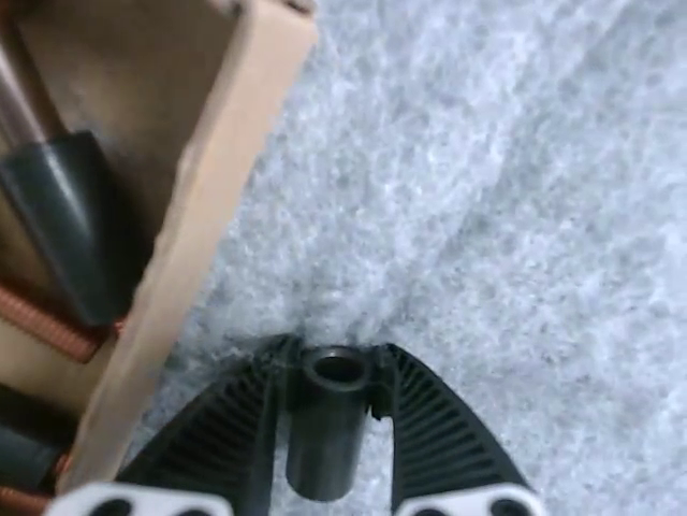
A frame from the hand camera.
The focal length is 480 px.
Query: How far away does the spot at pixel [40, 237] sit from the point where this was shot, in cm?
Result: about 10 centimetres
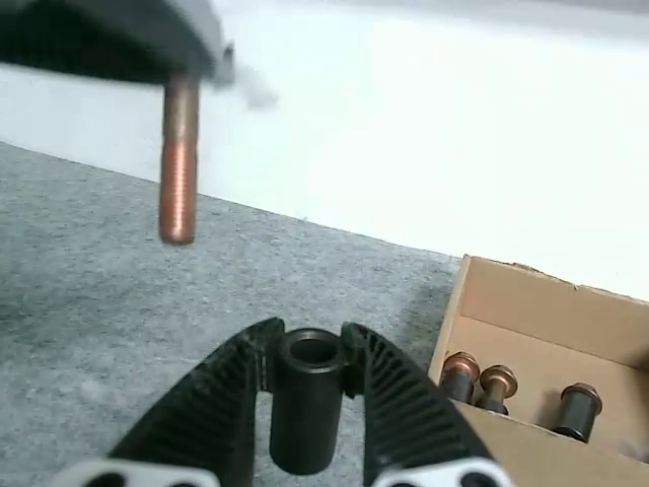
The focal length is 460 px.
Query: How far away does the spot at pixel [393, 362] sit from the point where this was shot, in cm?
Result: about 11 centimetres
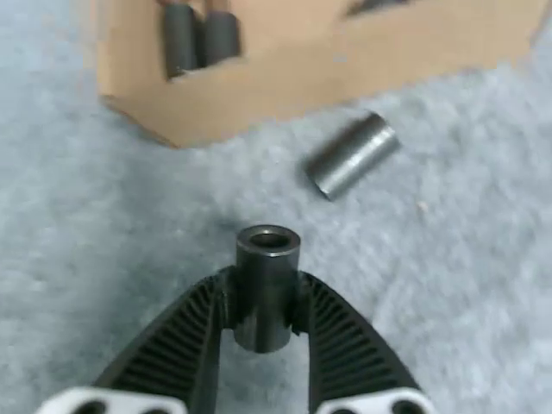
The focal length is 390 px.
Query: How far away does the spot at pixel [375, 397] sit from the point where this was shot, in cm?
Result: about 8 centimetres
